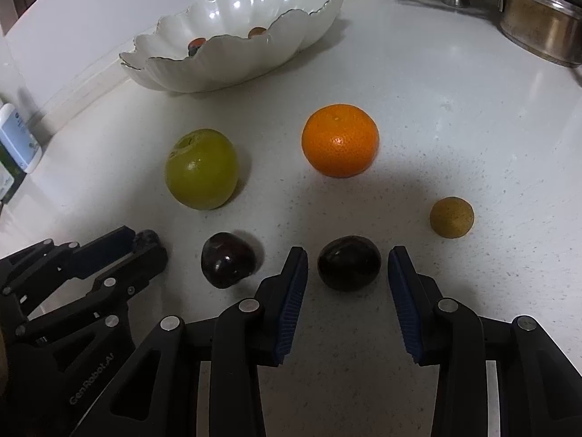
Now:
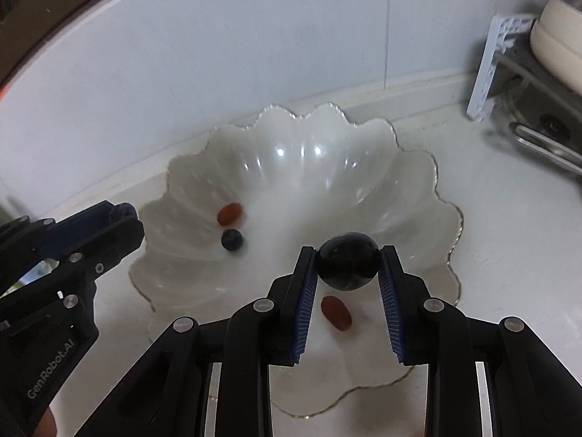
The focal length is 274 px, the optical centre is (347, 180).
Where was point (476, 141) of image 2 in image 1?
[392, 7]
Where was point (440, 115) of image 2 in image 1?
out of view
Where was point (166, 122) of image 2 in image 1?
[161, 1]
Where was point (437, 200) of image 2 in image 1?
out of view
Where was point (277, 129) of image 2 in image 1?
out of view
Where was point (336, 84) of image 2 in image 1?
out of view
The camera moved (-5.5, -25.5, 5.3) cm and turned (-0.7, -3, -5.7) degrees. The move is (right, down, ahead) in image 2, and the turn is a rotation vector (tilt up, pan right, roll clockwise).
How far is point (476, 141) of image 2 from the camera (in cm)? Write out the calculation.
Match in image 1: (392, 7)
Lens distortion: too large to triangulate
Estimated depth ≈ 34.7 cm
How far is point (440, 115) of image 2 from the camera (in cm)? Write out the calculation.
Match in image 1: out of view, so can't triangulate
Estimated depth ≈ 38.2 cm
